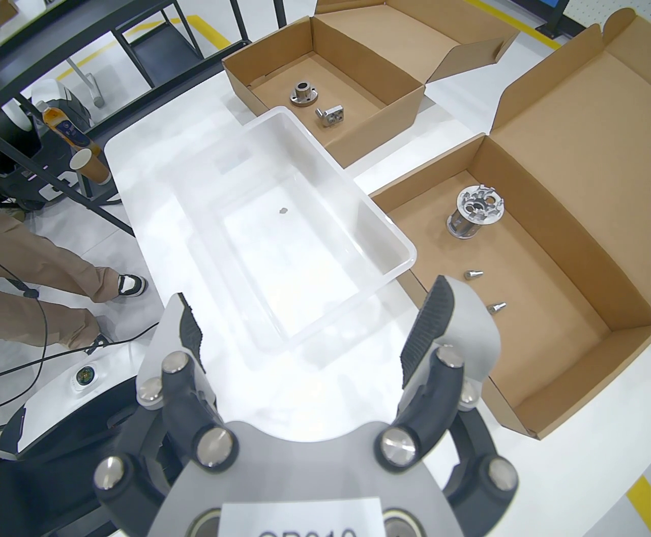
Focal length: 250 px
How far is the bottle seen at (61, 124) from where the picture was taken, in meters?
about 0.724 m
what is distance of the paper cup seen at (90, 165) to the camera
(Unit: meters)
about 0.679 m
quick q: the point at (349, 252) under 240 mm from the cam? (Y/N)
N
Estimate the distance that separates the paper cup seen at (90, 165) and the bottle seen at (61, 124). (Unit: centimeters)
about 24.5 cm
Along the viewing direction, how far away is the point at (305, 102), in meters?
about 0.468 m
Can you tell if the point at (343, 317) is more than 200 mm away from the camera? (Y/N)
Y
